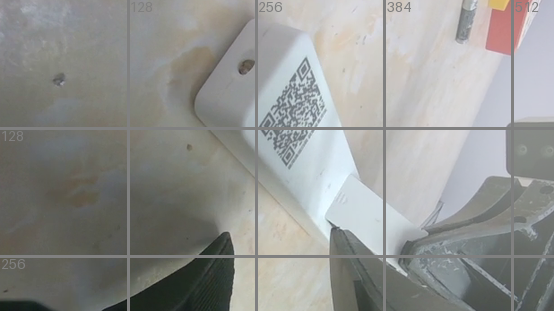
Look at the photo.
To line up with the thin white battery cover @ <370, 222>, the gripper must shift right.
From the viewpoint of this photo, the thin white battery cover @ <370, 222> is 0.184 m away.
